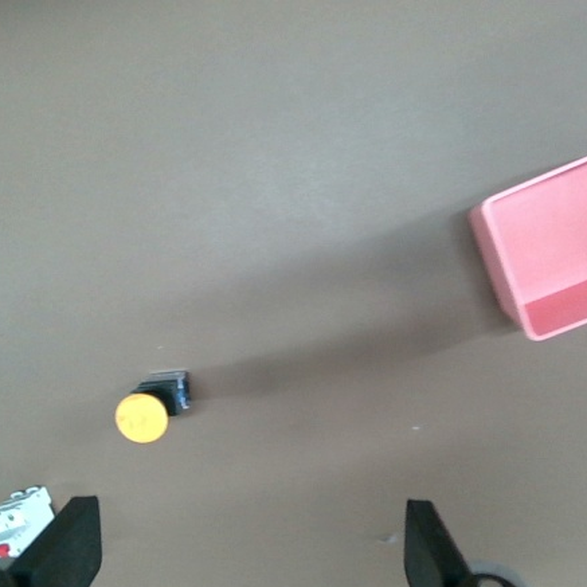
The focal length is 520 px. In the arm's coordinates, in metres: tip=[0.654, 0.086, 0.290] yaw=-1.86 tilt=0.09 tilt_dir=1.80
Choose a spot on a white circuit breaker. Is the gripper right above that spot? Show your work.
White circuit breaker: at (11, 517)
Where the gripper would land: (301, 340)
Offset right in the image ≈ -0.254 m
Offset up in the image ≈ -0.153 m
Image right, in the arm's axes = (cos(yaw), sin(yaw)) = (cos(-1.86), sin(-1.86)) = (-0.285, -0.958)
Image up, in the arm's axes = (-sin(yaw), cos(yaw)) = (0.958, -0.285)
Move = offset right × image right + offset up × image up = -0.254 × (-0.285, -0.958) + (-0.153) × (0.958, -0.285) = (-0.074, 0.287) m
New position = tip + move = (0.654, 0.086) + (-0.074, 0.287) = (0.580, 0.373) m
Length of the move = √((-0.074)² + 0.287²) = 0.296 m
Lined up (within 0.02 m)? 0.296 ≥ 0.02, so no
